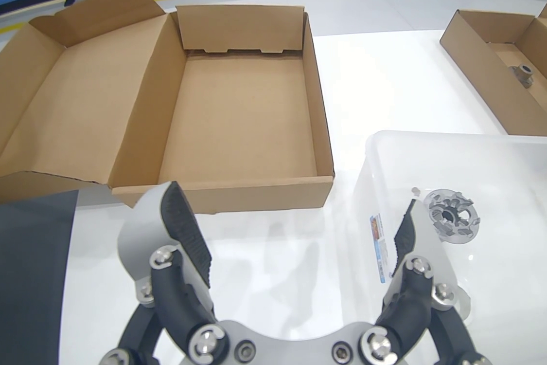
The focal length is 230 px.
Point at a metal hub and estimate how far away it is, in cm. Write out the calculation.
Position in the image: (455, 220)
Edges: (442, 189), (465, 242)
Size in the image = √((465 - 442)² + (242 - 189)²) = 58 px
Actual size ≈ 5.7 cm
Depth = focal length · actual size / size in the image = 230 · 5.7 / 58 = 22.6 cm
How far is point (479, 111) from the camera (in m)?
0.366
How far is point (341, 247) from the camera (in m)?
0.265
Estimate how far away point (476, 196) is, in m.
0.297
